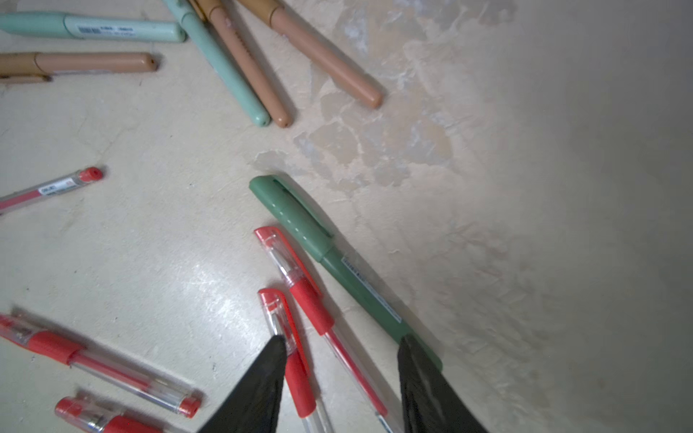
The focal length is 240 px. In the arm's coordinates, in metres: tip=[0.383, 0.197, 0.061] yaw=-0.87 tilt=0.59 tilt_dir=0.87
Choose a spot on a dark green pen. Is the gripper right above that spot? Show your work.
Dark green pen: at (348, 277)
Where the gripper would land: (348, 318)
Offset right in the image ≈ 0.001 m
Offset up in the image ≈ 0.023 m
Image right, in the arm's axes = (cos(yaw), sin(yaw)) = (cos(-0.87), sin(-0.87)) = (0.645, -0.764)
Image up, in the arm's axes = (-sin(yaw), cos(yaw)) = (0.764, 0.645)
Move = offset right · image right + offset up · image up = 0.001 · (0.645, -0.764) + 0.023 · (0.764, 0.645) = (0.018, 0.014) m
New position = tip + move = (0.383, 0.197) + (0.018, 0.014) = (0.401, 0.211) m
Length of the move = √(0.018² + 0.014²) = 0.023 m
Lined up (within 0.02 m)? 0.023 ≥ 0.02, so no
